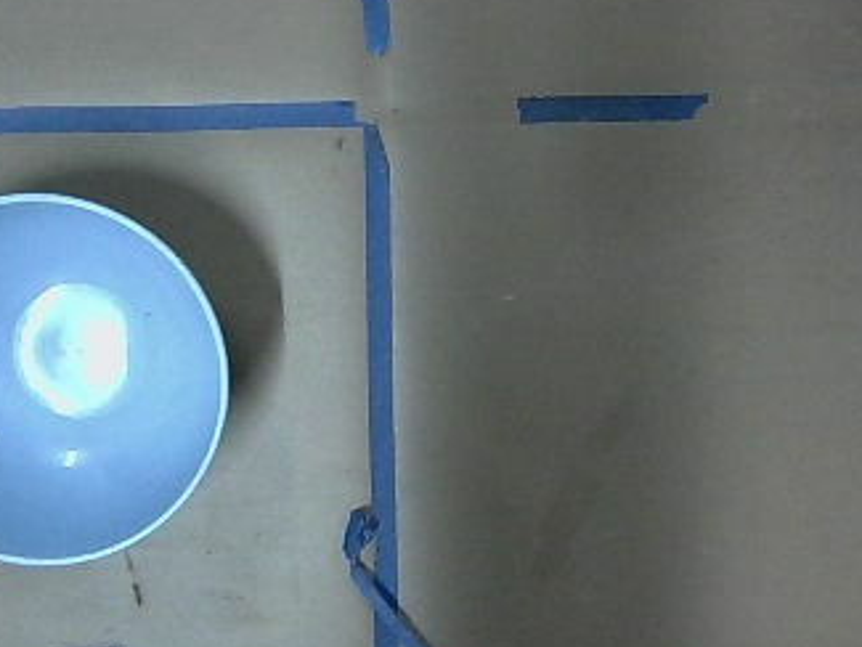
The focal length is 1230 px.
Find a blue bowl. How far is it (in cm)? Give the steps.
Location: (38, 346)
Edges: (39, 194), (39, 563)
Size in the image = 563 − 194 = 369 px
True size ≈ 13.8 cm
Depth = focal length × true size ÷ size in the image = 1230 × 13.8 ÷ 369 = 46.0 cm
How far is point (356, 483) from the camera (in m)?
0.500
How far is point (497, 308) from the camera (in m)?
0.492
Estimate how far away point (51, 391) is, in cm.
49.7
